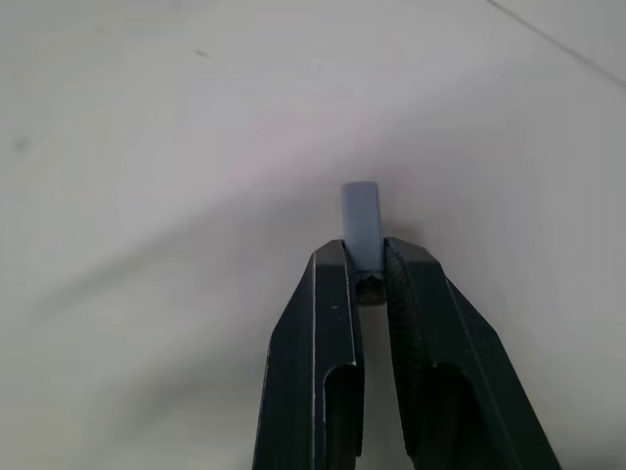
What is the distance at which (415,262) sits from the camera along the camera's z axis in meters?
0.076

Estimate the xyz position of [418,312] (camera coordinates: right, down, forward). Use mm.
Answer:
(19, 13, 66)

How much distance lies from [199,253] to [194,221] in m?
0.011

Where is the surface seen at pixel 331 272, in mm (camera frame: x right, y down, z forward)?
(5, 7, 76)

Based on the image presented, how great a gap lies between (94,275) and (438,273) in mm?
92

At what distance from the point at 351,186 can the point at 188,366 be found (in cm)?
6.1

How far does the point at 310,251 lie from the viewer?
111 millimetres

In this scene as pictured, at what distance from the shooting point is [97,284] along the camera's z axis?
0.107 meters

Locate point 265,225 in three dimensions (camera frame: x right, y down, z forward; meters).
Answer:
(-0.013, -0.003, 0.115)

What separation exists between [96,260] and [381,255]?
8.0 cm

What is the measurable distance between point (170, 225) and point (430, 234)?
77mm

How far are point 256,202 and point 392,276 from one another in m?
0.052

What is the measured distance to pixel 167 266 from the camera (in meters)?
0.109

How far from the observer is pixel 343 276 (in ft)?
0.245

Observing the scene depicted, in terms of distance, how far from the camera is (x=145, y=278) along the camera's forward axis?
10.7 cm

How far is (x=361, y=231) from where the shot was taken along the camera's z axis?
94 millimetres

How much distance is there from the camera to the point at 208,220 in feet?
0.379

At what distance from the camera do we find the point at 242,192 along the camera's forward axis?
12.0 cm
